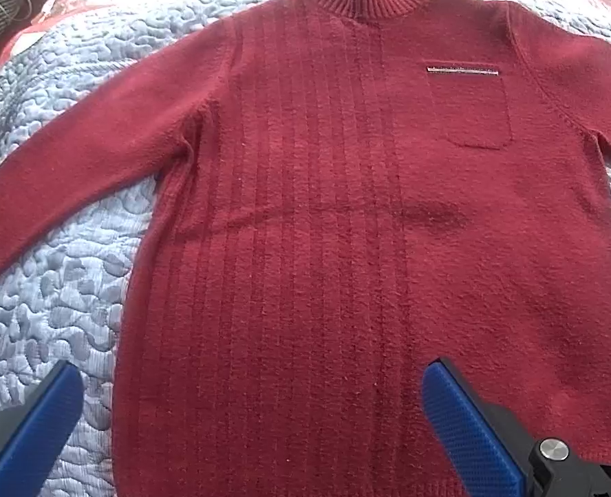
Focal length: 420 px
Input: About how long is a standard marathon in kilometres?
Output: About 42 kilometres
Input: depth from camera for the dark red knitted sweater at 356,268
(in mm)
Output: 340 millimetres
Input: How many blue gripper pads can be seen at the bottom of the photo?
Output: Two
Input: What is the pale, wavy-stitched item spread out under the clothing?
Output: A quilted bed cover
Input: I'd like the distance from the camera to point 463,251. (in mm)
Output: 349 millimetres
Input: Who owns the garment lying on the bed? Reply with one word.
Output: Unknown
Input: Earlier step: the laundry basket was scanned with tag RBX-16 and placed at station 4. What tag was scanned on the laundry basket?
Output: The laundry basket's tag was RBX-16.
